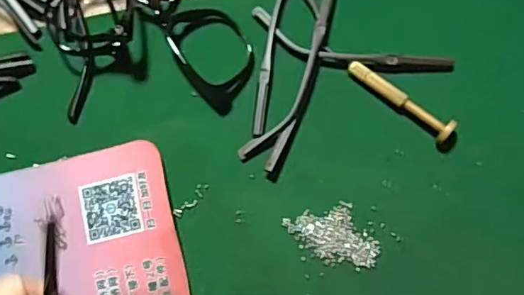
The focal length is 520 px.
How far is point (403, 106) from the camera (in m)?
0.321
